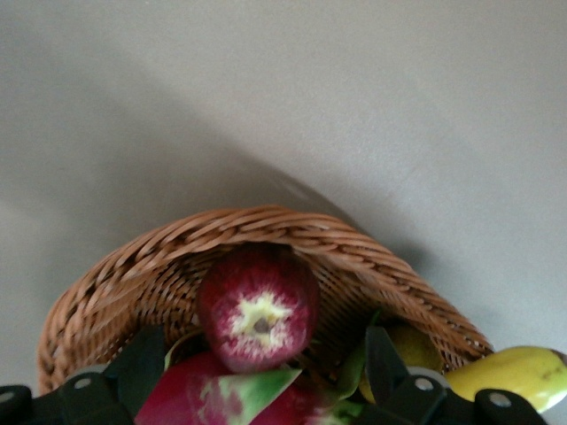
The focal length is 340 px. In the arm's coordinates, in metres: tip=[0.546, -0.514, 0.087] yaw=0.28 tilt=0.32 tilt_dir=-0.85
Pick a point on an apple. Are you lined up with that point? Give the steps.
Apple: pixel (259, 291)
Going straight down, the gripper lands at: (264, 346)
Error right in the picture ≈ -0.001 m
Error up in the picture ≈ 0.025 m
Picture right, in the arm's axes = (cos(yaw), sin(yaw)) = (cos(0.28), sin(0.28)) = (0.961, 0.276)
Picture up, in the arm's axes = (-sin(yaw), cos(yaw)) = (-0.276, 0.961)
Move = error right × picture right + error up × picture up = -0.001 × (0.961, 0.276) + 0.025 × (-0.276, 0.961) = (-0.008, 0.024) m
New position = tip + move = (0.546, -0.514) + (-0.008, 0.024) = (0.538, -0.490) m
Length of the move = √((-0.008)² + 0.024²) = 0.025 m
Lined up (within 0.02 m)? 0.025 ≥ 0.02, so no
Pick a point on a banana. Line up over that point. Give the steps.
Banana: pixel (532, 372)
Going straight down, the gripper lands at: (264, 346)
Error right in the picture ≈ 0.155 m
Error up in the picture ≈ -0.041 m
Picture right, in the arm's axes = (cos(yaw), sin(yaw)) = (cos(0.28), sin(0.28)) = (0.961, 0.276)
Picture up, in the arm's axes = (-sin(yaw), cos(yaw)) = (-0.276, 0.961)
Move = error right × picture right + error up × picture up = 0.155 × (0.961, 0.276) + (-0.041) × (-0.276, 0.961) = (0.160, 0.003) m
New position = tip + move = (0.546, -0.514) + (0.160, 0.003) = (0.706, -0.511) m
Length of the move = √(0.160² + 0.003²) = 0.160 m
Lined up already (within 0.02 m)? 0.160 ≥ 0.02, so no
